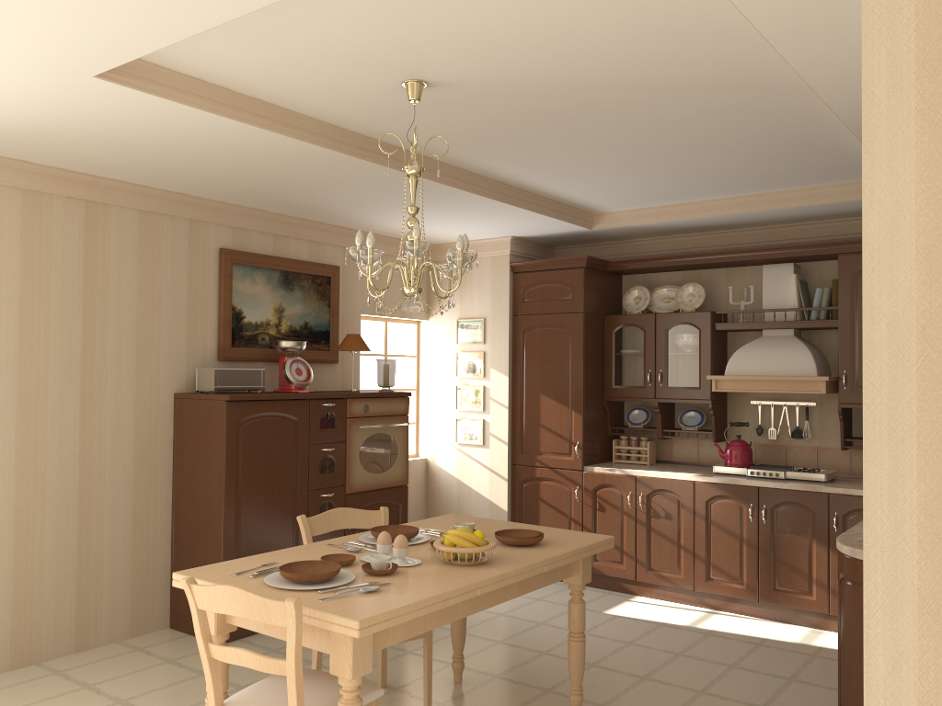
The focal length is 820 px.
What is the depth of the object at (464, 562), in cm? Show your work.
Edge pixels: (450, 563), (482, 560)
Actual size ≈ 11.9 cm
Size in pixels = √((482 - 450)² + (563 - 560)²) = 32 px
Depth = focal length × actual size / size in pixels = 820 × 11.9 / 32 = 304.9 cm
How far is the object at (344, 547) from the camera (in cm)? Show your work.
Edge pixels: (329, 543), (360, 551)
Actual size ≈ 12.8 cm
Size in pixels = √((360 - 329)² + (551 - 543)²) = 32 px
Depth = focal length × actual size / size in pixels = 820 × 12.8 / 32 = 328.0 cm
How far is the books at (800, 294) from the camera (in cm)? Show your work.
Edge pixels: (798, 274), (800, 320)
Actual size ≈ 30.1 cm
Size in pixels = √((800 - 798)² + (320 - 274)²) = 46 px
Depth = focal length × actual size / size in pixels = 820 × 30.1 / 46 = 536.6 cm
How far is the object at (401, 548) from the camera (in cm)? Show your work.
Edge pixels: (399, 534), (402, 566)
Actual size ≈ 11.6 cm
Size in pixels = √((402 - 399)² + (566 - 534)²) = 32 px
Depth = focal length × actual size / size in pixels = 820 × 11.6 / 32 = 297.2 cm
